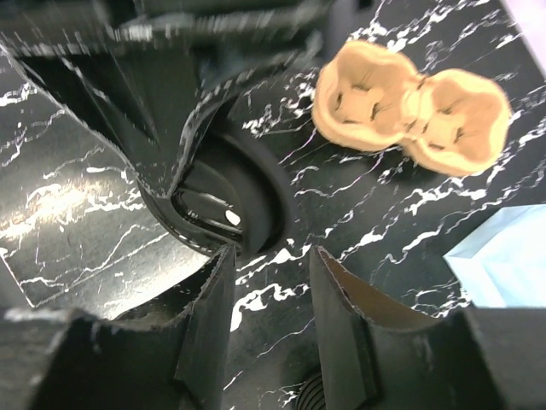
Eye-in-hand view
Question: How far is point (519, 298) from where the picture was taken? (in millimetres) No need to be exact. Leave out the unit.
Answer: 332

Question: How far is point (455, 29) from where the picture was taken? (in millimetres) No need to be exact. Leave out the unit.
Answer: 446

Question: How far is point (347, 273) from where the picture was taken? (in millimetres) No need to be exact. Leave out the unit.
Answer: 107

Question: How far is point (382, 61) from where the picture was taken? (in millimetres) No need to be exact. Leave out the unit.
Answer: 354

Question: How far is point (136, 115) from where the picture was taken? (in millimetres) No need to be exact. Leave out the unit.
Answer: 111

Question: How far is point (90, 36) from where the picture was taken? (in millimetres) No need to be exact. Leave out the unit.
Answer: 78

Question: How far away does point (440, 251) sit from the point where this was shot? (in millimetres) No need to be exact. Leave out the unit.
Answer: 420

Question: Based on this photo, what's the distance between point (136, 115) and point (519, 298)? (in millimetres) No need to be exact. Leave out the unit.
Answer: 385

